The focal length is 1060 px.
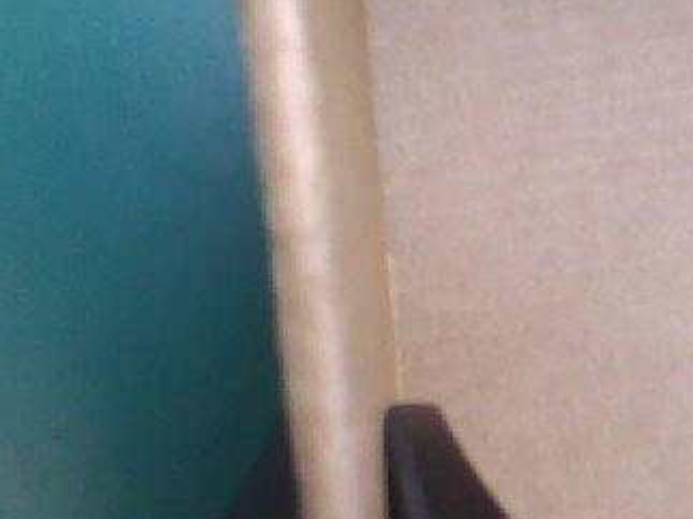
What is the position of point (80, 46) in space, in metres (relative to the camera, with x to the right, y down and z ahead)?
(-0.044, -0.036, 0.175)

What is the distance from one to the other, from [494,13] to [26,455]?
0.350 feet

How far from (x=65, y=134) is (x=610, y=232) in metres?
0.090

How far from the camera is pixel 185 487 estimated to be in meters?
0.183

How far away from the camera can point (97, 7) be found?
17.5cm

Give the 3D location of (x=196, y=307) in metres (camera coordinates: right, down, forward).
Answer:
(-0.025, 0.008, 0.179)

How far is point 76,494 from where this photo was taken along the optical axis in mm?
183

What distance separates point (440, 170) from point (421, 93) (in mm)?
12

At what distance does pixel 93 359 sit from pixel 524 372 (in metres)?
0.072

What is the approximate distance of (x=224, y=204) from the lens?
17.7 centimetres

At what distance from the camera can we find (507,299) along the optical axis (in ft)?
0.537

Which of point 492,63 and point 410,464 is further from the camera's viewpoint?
point 492,63

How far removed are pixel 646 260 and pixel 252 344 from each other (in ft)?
0.215

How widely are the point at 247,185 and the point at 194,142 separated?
0.038 feet

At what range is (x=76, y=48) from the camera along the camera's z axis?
0.175 meters

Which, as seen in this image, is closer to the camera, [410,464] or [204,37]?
[410,464]

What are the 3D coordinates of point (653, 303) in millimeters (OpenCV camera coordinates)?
(47, 7, 163)

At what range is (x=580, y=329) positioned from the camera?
0.164 m

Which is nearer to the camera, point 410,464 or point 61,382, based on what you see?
point 410,464

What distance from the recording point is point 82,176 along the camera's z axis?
178 mm

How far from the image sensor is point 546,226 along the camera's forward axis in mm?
162
